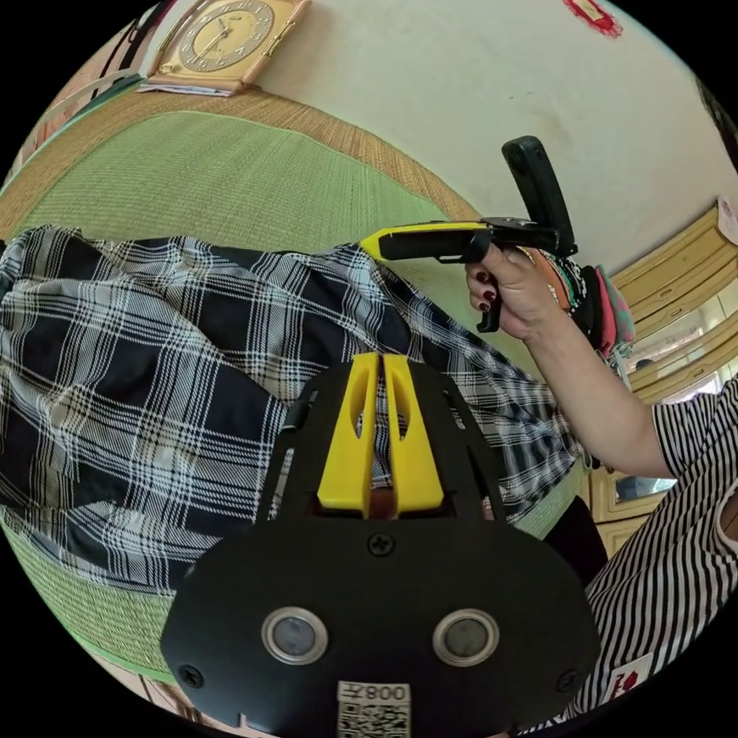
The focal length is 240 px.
is pixel (355, 350) further away than 10 centimeters from cam
[A] No [B] Yes
B
What distance separates pixel (189, 408) from the camera?
[A] 4.8 centimeters [B] 12.9 centimeters [C] 3.0 centimeters [D] 7.9 centimeters
B
From the camera, how far is pixel (579, 482)?
[A] 70.5 centimeters [B] 47.2 centimeters
B
how far is pixel (312, 469) from pixel (579, 482) in real life
[A] 79.6 centimeters [B] 18.7 centimeters [C] 38.6 centimeters
A
In this picture, how far from the camera is pixel (387, 160)?
[A] 202.5 centimeters [B] 129.4 centimeters [C] 52.9 centimeters [D] 82.7 centimeters
C
Estimate the camera's range to pixel (312, 469).
[A] 14.9 centimeters [B] 7.1 centimeters
B
What's the difference between how far pixel (330, 190) is and how far pixel (270, 359) is from the camera?
[A] 15.0 centimeters [B] 63.5 centimeters [C] 7.3 centimeters [D] 30.9 centimeters
A
